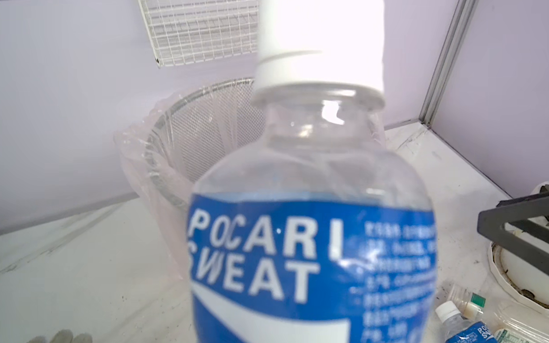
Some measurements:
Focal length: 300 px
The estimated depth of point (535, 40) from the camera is 603 mm.
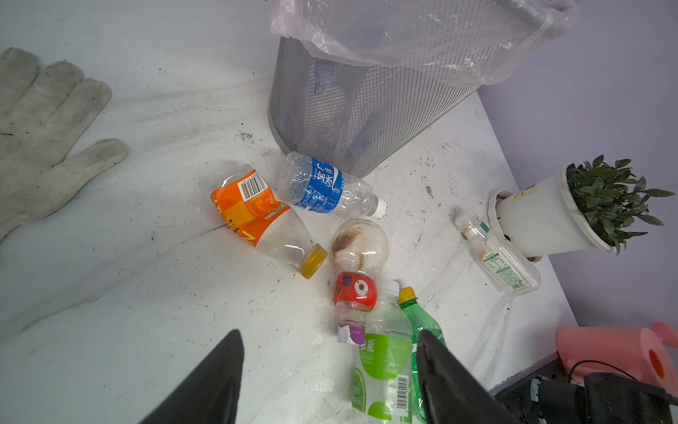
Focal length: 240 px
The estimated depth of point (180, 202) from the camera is 283 mm.
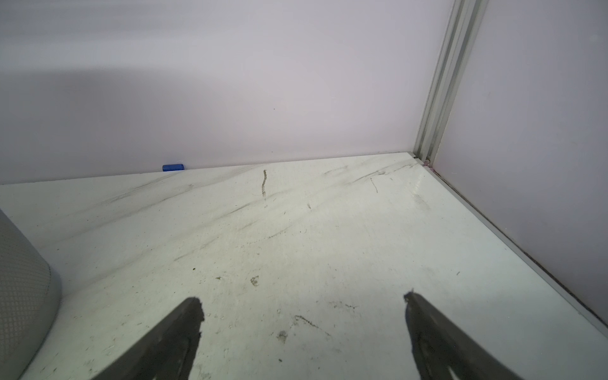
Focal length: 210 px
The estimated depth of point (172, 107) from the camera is 355 mm.
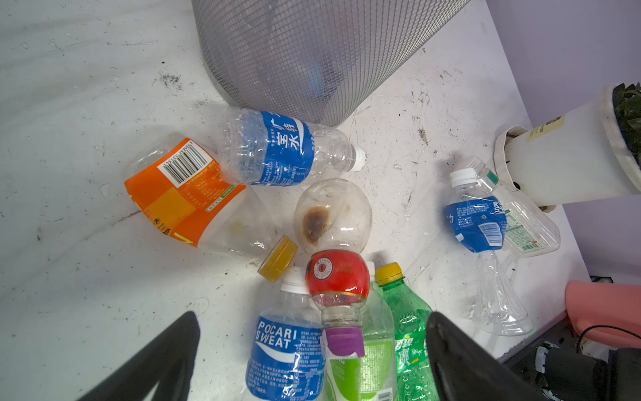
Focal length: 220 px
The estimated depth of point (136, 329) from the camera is 187 mm.
